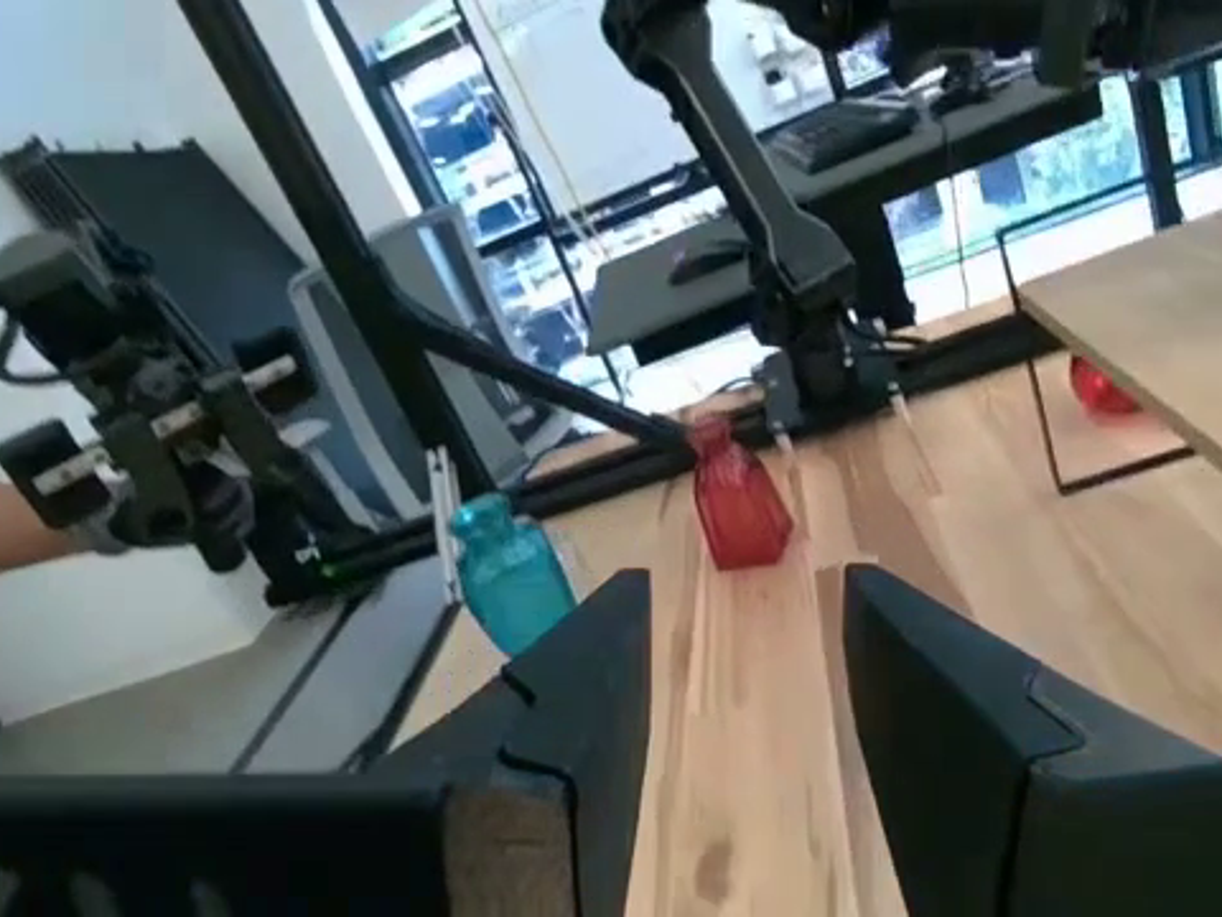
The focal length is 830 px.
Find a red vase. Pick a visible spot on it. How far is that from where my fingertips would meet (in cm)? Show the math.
Where the fingertips would meet: at (751, 600), depth ≈ 10.9 cm
Red vase: at (747, 523), depth ≈ 59.8 cm
Ahead = object depth - fingertip depth = 59.8 - 10.9 = 48.9 cm
Right of the fingertips ≈ 4.4 cm
Down from the fingertips ≈ 2.8 cm
Total distance = √(ahead² + right² + down²) = √(48.9² + 4.4² + 2.8²) = 49.2 cm
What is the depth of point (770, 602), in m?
0.560
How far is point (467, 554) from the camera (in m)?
0.552
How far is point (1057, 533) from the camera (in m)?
0.503
